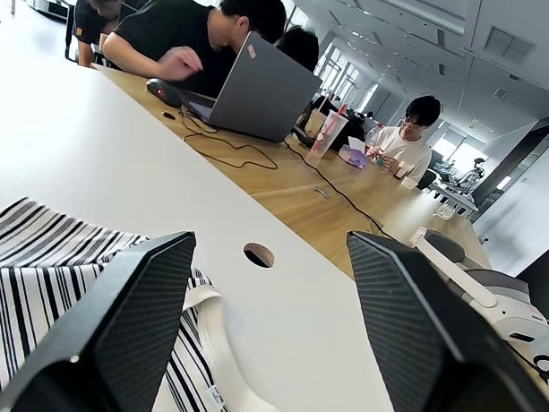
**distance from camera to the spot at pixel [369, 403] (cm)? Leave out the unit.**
25.3

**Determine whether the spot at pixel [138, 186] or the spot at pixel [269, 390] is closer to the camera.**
spot at pixel [269, 390]

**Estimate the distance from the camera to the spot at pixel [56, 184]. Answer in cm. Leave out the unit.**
30.6

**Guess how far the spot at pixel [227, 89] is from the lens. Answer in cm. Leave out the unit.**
67.1

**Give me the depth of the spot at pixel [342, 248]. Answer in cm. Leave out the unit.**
50.9

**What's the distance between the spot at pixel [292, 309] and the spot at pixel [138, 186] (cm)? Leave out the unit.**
25.9

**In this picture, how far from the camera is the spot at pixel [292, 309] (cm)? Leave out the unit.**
31.1

